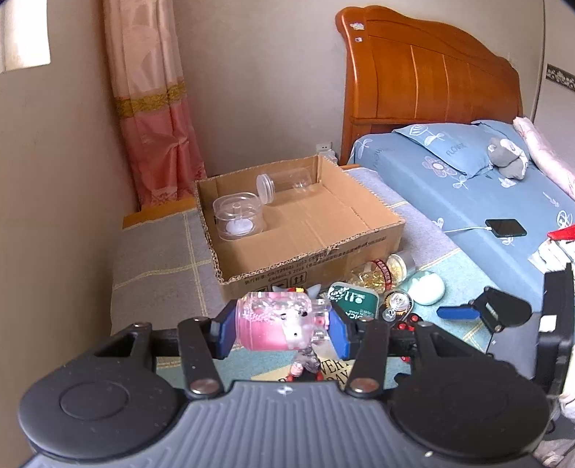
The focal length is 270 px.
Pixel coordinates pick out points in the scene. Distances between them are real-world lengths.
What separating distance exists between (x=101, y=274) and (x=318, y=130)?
1133mm

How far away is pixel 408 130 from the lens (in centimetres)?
107.7

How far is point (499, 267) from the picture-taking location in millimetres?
562

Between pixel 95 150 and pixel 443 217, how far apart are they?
3.176 feet

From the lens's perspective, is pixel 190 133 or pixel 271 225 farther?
pixel 190 133

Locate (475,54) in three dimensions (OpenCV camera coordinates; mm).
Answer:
(1165, -1123, 1098)

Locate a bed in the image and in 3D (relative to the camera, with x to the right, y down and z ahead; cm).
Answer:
[488, 186], at (75.7, -18.3, 80.9)

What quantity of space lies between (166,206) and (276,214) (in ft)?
0.762

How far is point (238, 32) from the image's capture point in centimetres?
85.5

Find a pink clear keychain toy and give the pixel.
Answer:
[277,325]

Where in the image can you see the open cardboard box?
(309, 252)

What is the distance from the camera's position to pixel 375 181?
23.06 inches

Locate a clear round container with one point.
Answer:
[238,216]

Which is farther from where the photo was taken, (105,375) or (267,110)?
(267,110)

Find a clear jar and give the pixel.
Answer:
(284, 183)

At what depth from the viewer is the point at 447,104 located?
117.8 cm

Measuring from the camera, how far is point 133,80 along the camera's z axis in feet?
1.859

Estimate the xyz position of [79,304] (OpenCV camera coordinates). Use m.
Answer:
(-0.315, 0.104, 0.314)

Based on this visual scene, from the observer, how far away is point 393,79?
40.28 inches

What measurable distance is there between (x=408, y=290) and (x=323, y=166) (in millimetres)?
293

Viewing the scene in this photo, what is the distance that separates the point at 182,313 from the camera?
323 millimetres
